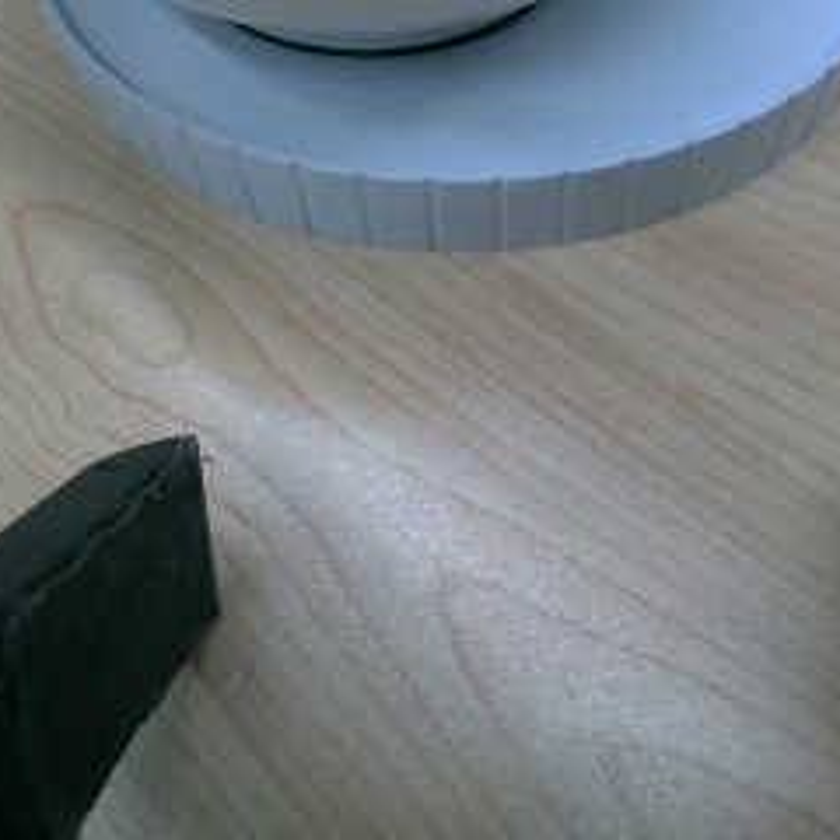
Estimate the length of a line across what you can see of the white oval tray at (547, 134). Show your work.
Actual span ~ 12.0 cm
Edge pixels: (113, 126), (813, 126)
Apparent span = 813 - 113 = 700 px
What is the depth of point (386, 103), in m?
0.123
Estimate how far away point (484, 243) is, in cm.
12.2
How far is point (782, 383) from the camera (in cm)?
11.2
